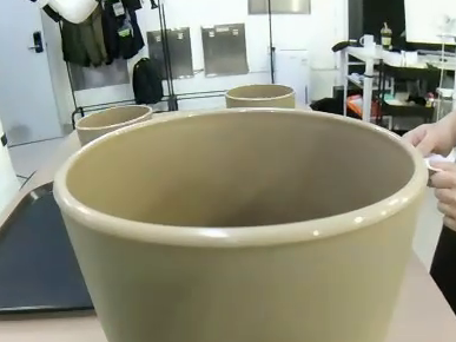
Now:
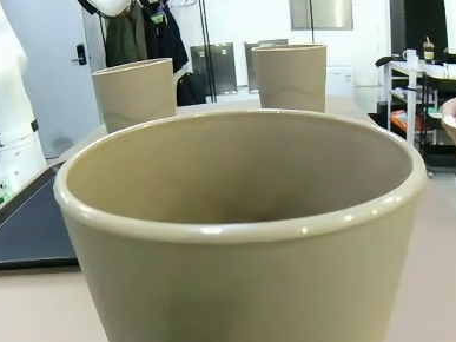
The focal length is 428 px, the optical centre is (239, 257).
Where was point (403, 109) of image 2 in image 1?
[359, 94]
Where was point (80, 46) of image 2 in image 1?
[37, 34]
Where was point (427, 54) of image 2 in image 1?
[384, 40]
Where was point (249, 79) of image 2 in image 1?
[205, 63]
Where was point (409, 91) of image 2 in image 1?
[366, 78]
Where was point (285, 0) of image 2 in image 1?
out of view
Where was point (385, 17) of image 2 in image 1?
[343, 1]
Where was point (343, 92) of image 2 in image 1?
[299, 76]
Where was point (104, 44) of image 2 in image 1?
[60, 32]
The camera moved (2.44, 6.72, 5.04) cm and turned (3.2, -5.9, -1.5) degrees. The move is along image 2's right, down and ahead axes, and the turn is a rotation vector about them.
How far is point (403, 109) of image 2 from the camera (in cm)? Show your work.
In image 1: (359, 94)
Lens distortion: too large to triangulate
Depth ≈ 309.8 cm
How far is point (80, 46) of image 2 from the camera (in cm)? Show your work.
In image 1: (37, 34)
Lens distortion: too large to triangulate
Depth ≈ 347.8 cm
